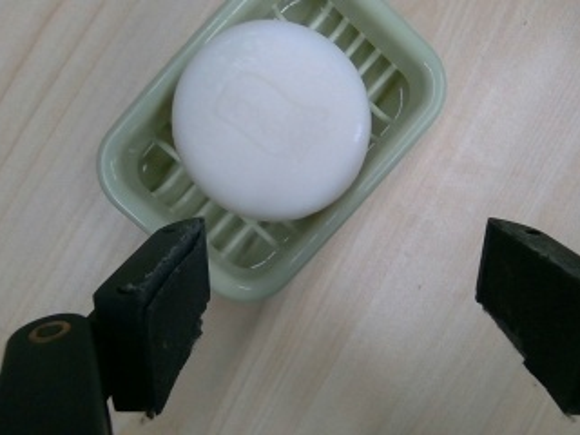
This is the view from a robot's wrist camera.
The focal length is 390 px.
The estimated distance from the point at (388,187) to the white soap at (270,116) is 3.1 in.
The range from the camera to the white soap at (270,116) is 4.8 in.
A string stretched from the point at (265,367) to the green dish at (412,100) would measure 5.2 in.
Comparing the point at (265,367) with the green dish at (412,100), the object at greater depth is the point at (265,367).
Measured in 3D, the distance from the point at (194,106) to the point at (71,31) is 3.6 in.
From the viewpoint of this photo, the point at (71,31) is 6.7 in away.
In this image, the depth of the point at (6,144) is roughly 6.8 in.
The point at (571,156) has a depth from the camera of 7.1 in.
